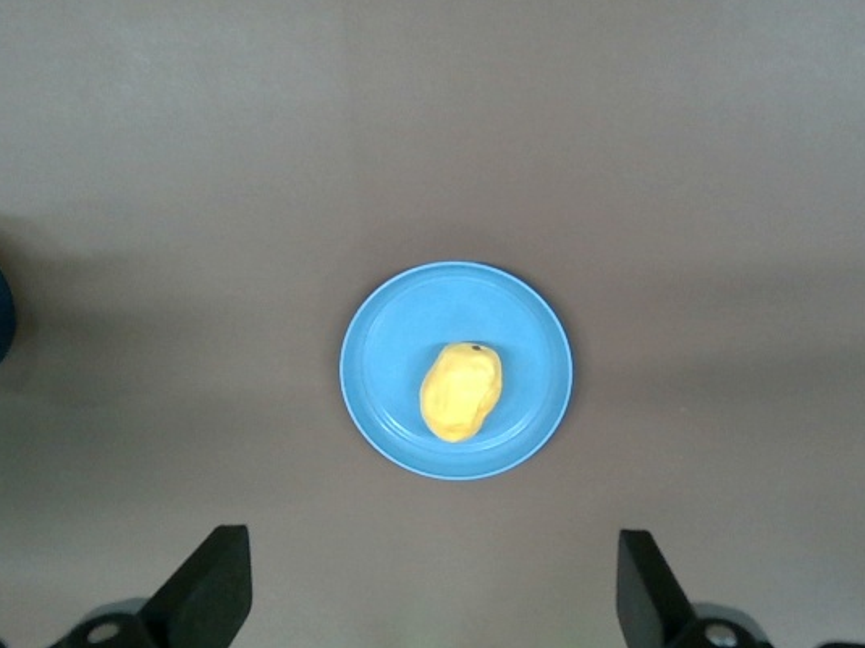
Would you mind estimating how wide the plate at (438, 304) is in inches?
My estimate is 7.9 in.

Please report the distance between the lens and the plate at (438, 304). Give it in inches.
I'd say 21.0 in.

